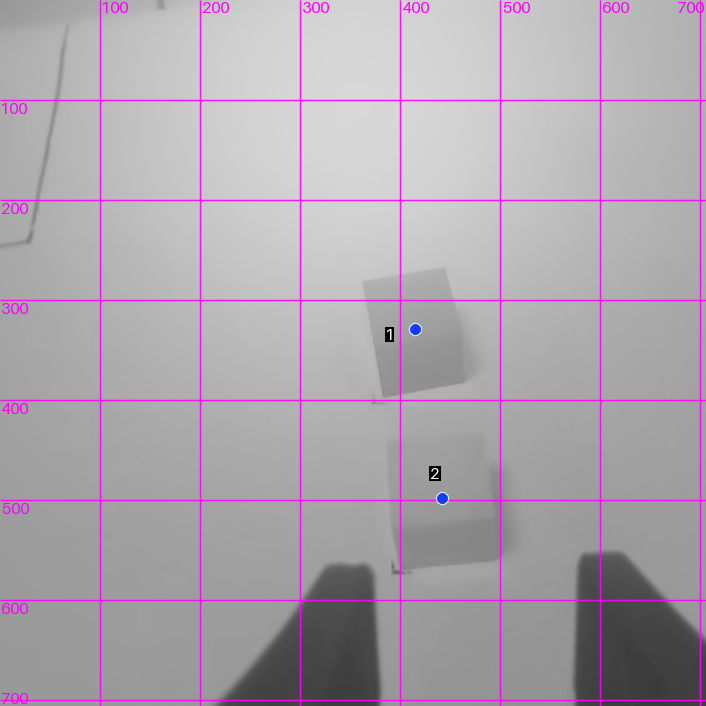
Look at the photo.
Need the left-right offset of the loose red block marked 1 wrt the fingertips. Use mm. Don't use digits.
eleven millimetres to the left
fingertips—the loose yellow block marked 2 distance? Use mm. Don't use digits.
two hundred forty millimetres
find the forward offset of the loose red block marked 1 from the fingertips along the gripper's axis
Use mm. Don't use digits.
two hundred ninety-one millimetres
